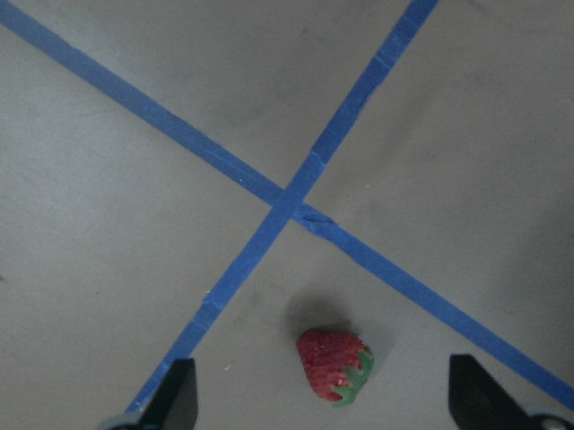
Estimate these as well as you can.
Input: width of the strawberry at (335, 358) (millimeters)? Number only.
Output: 37
